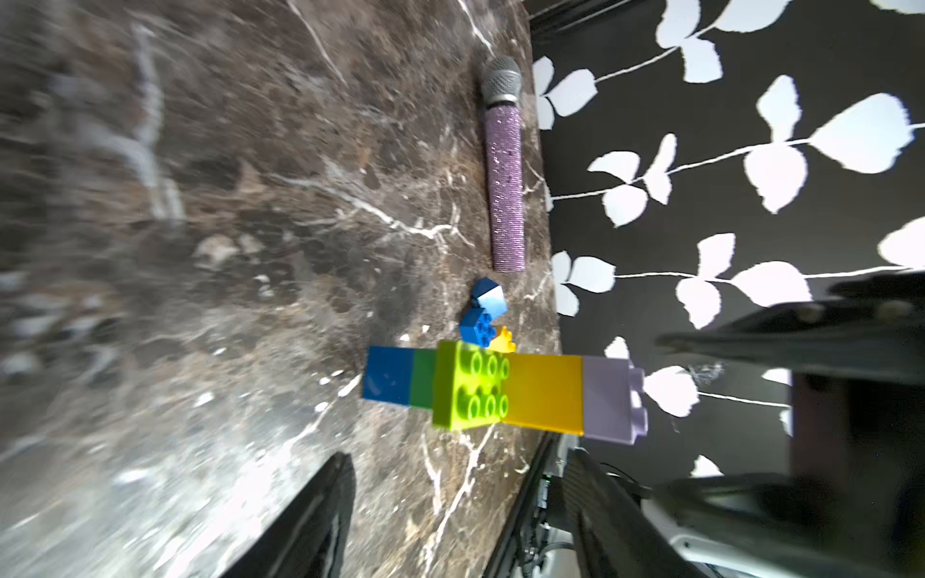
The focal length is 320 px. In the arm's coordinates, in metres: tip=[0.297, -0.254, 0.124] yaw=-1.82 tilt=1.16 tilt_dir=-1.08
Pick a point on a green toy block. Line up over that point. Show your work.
Green toy block: at (473, 370)
Spot straight below the gripper: (248, 422)
Error right in the picture ≈ 0.034 m
Error up in the picture ≈ 0.023 m
Picture right, in the arm's axes = (cos(yaw), sin(yaw)) = (cos(-1.82), sin(-1.82)) = (-0.247, -0.969)
Picture up, in the arm's axes = (-sin(yaw), cos(yaw)) = (0.969, -0.247)
Move = error right × picture right + error up × picture up = 0.034 × (-0.247, -0.969) + 0.023 × (0.969, -0.247) = (0.014, -0.039) m
New position = tip + move = (0.297, -0.254) + (0.014, -0.039) = (0.311, -0.293) m
Distance to move = √(0.014² + (-0.039)²) = 0.041 m
Already lined up (within 0.02 m)? 0.041 ≥ 0.02, so no
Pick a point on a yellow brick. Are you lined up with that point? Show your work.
Yellow brick: at (544, 382)
Spot straight below the gripper: (248, 422)
Error right in the picture ≈ 0.069 m
Error up in the picture ≈ 0.017 m
Picture right, in the arm's axes = (cos(yaw), sin(yaw)) = (cos(-1.82), sin(-1.82)) = (-0.247, -0.969)
Picture up, in the arm's axes = (-sin(yaw), cos(yaw)) = (0.969, -0.247)
Move = error right × picture right + error up × picture up = 0.069 × (-0.247, -0.969) + 0.017 × (0.969, -0.247) = (-0.001, -0.071) m
New position = tip + move = (0.297, -0.254) + (-0.001, -0.071) = (0.296, -0.325) m
Distance to move = √((-0.001)² + (-0.071)²) = 0.071 m
Lined up (within 0.02 m)? 0.071 ≥ 0.02, so no
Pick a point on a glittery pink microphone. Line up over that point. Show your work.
Glittery pink microphone: at (502, 75)
Spot straight below the gripper: (248, 422)
Error right in the picture ≈ 0.217 m
Error up in the picture ≈ 0.322 m
Picture right, in the arm's axes = (cos(yaw), sin(yaw)) = (cos(-1.82), sin(-1.82)) = (-0.247, -0.969)
Picture up, in the arm's axes = (-sin(yaw), cos(yaw)) = (0.969, -0.247)
Move = error right × picture right + error up × picture up = 0.217 × (-0.247, -0.969) + 0.322 × (0.969, -0.247) = (0.258, -0.290) m
New position = tip + move = (0.297, -0.254) + (0.258, -0.290) = (0.555, -0.544) m
Distance to move = √(0.258² + (-0.290)²) = 0.388 m
Already lined up (within 0.02 m)? 0.388 ≥ 0.02, so no
